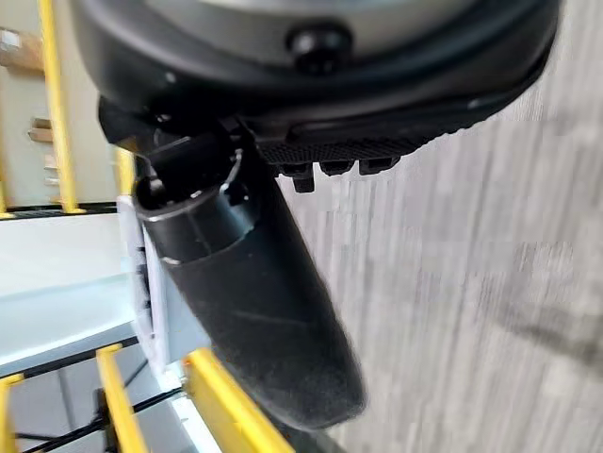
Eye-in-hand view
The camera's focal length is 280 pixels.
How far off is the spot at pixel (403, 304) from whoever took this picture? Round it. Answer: Around 76 cm
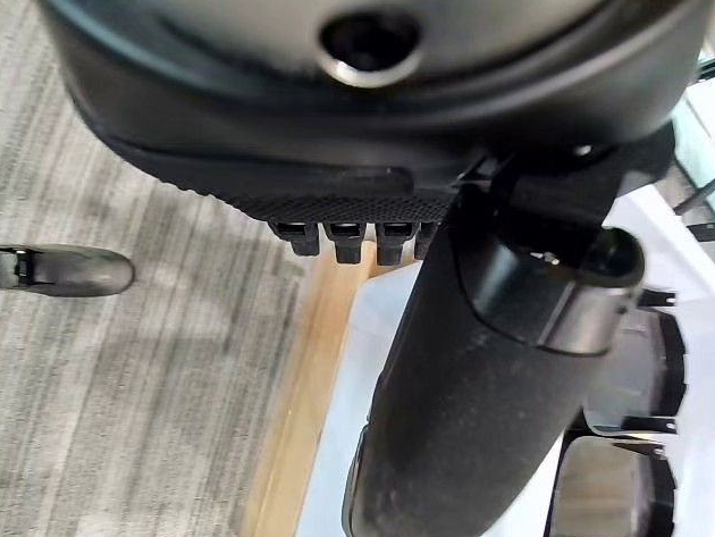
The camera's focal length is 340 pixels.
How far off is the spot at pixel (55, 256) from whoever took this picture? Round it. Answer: Around 45 cm
